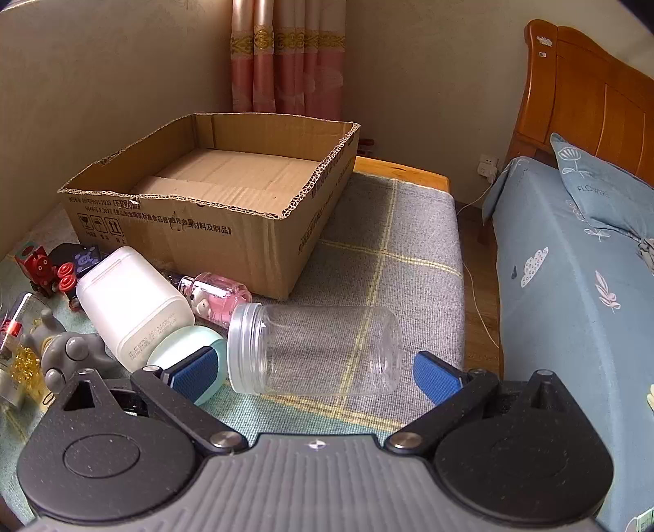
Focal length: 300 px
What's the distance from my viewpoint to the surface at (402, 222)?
12.4 inches.
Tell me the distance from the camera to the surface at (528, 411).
2.3 inches.
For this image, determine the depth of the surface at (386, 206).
13.2 inches.
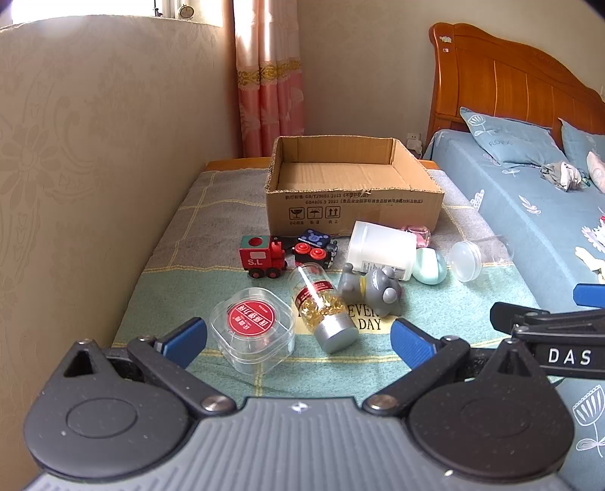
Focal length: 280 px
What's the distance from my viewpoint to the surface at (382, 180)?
20.1 inches.
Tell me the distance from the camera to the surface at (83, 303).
9.5 inches.
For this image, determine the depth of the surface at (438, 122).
48.2 inches.
